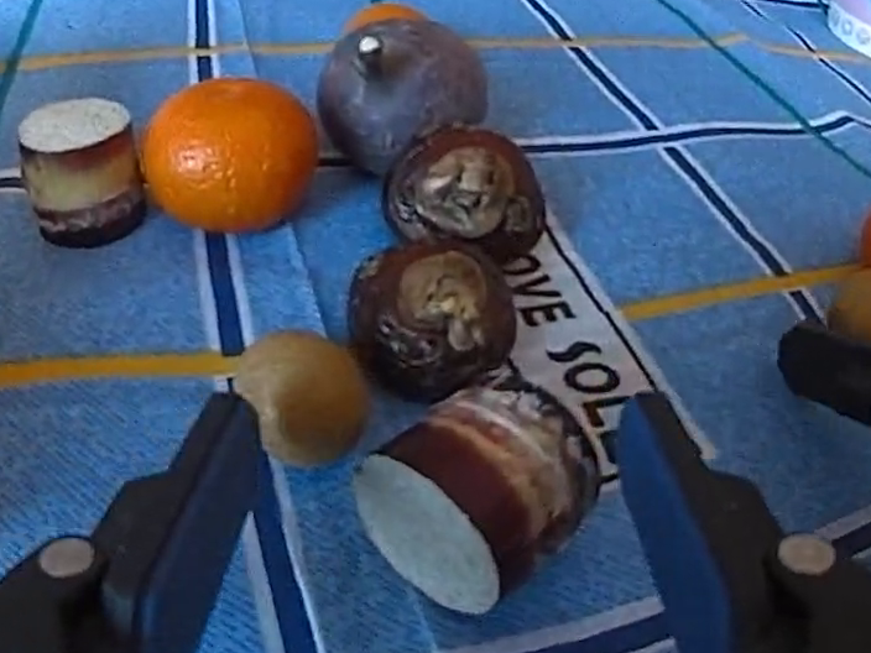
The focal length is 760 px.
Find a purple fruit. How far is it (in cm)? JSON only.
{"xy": [400, 95], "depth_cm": 20.1}
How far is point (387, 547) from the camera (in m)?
0.123
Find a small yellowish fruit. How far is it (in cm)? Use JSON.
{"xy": [302, 397], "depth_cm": 13.6}
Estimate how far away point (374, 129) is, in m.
0.203
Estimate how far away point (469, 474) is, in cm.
11.1
